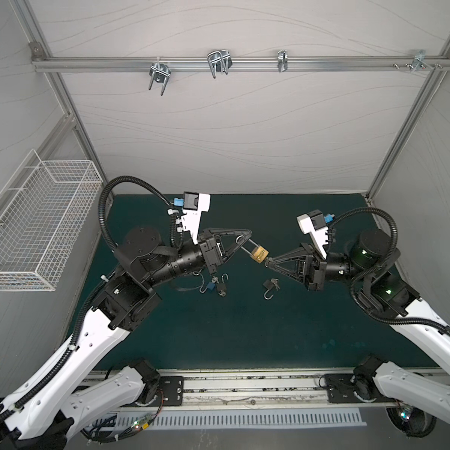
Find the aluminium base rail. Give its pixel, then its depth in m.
(276, 389), 0.770 m
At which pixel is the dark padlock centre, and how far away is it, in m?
(222, 291), 0.942 m
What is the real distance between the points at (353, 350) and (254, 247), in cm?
55.0
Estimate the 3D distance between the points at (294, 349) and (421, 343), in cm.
41.8
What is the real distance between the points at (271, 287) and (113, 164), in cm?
81.4
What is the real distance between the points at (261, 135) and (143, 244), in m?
0.755
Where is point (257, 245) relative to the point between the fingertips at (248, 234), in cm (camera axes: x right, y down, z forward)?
1.8, 2.1, 1.1
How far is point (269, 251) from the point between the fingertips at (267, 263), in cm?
3.0
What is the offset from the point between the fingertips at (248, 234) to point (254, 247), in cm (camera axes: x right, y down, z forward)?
1.2, 2.6, 1.4
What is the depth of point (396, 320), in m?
0.488
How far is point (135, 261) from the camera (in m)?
0.404
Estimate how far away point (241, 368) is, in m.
0.799
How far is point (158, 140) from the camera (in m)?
1.067
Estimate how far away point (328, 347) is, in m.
0.833
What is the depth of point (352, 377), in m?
0.772
